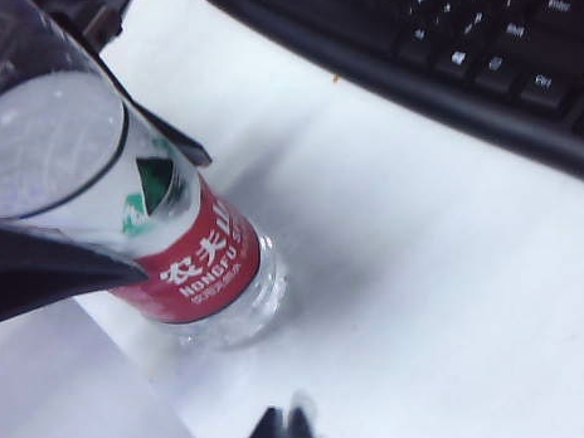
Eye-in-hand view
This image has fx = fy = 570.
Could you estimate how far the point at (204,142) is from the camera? Roughly 33.1 centimetres.
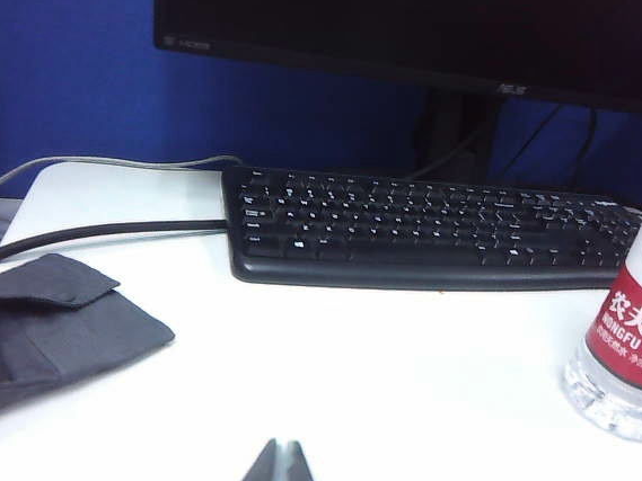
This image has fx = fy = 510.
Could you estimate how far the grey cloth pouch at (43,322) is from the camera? Roughly 26.8 centimetres.
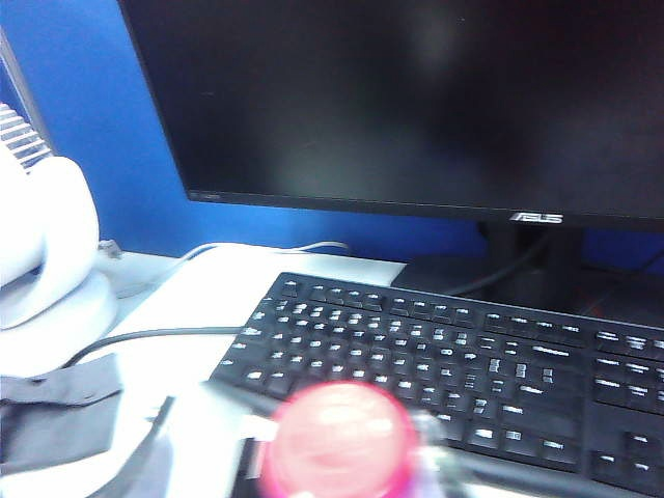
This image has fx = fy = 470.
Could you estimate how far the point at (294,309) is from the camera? Roughly 42.7 centimetres.
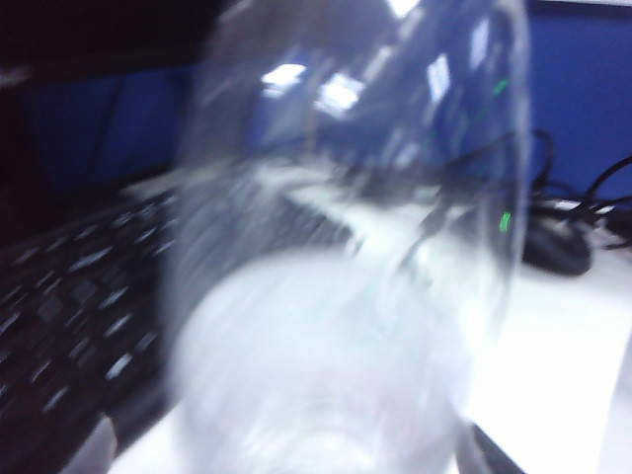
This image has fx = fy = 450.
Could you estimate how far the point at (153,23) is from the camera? Roughly 29.2 centimetres.
